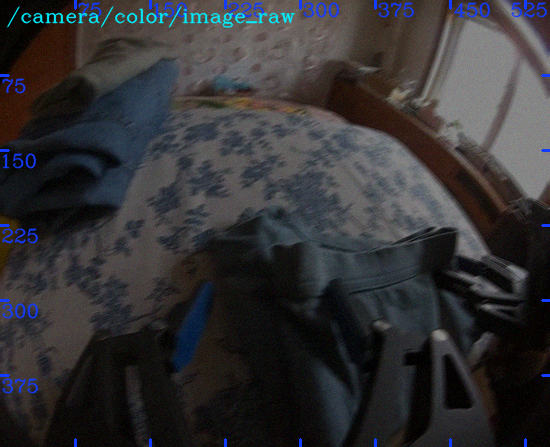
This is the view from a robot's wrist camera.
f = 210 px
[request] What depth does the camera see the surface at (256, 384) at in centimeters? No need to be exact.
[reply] 9
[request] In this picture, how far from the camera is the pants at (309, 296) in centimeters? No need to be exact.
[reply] 10
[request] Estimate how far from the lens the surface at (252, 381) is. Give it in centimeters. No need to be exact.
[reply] 9
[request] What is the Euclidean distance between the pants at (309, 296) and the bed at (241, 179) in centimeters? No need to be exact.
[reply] 13
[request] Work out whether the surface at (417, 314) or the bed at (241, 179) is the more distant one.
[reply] bed at (241, 179)
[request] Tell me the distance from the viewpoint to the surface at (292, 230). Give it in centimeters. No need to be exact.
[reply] 13
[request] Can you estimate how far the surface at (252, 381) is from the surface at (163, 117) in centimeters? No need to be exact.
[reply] 29
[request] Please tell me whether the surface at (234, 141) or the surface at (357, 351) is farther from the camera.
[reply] surface at (234, 141)
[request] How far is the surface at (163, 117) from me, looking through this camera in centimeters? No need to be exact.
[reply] 22
